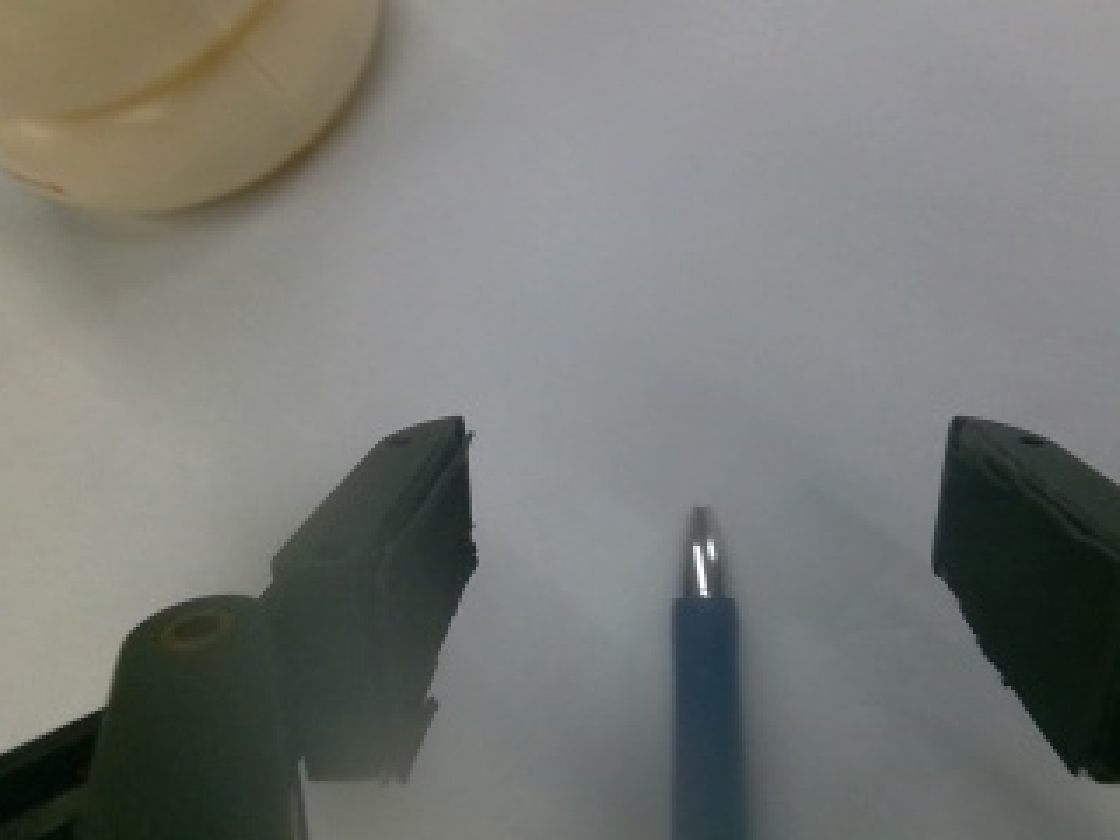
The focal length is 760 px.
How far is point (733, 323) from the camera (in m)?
0.151
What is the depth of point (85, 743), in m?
0.060
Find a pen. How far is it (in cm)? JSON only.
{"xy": [705, 663], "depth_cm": 12.9}
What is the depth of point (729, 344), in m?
0.150
